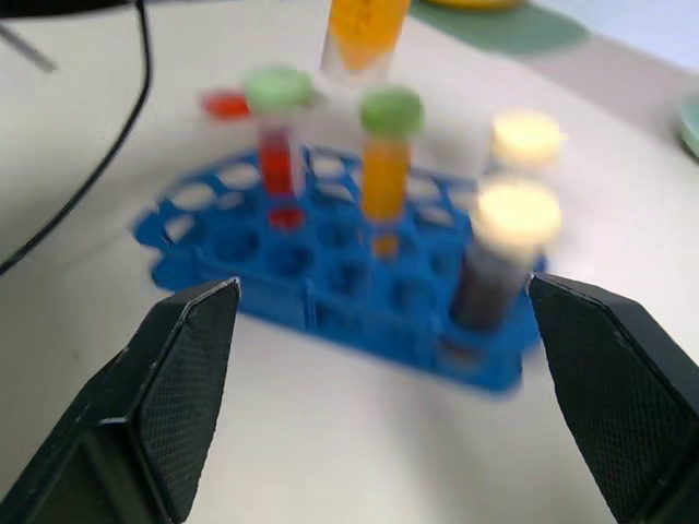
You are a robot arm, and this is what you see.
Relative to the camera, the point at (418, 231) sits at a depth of 272 millimeters.
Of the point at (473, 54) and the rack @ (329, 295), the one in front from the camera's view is the rack @ (329, 295).
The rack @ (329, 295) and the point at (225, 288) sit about 142 millimeters from each other.
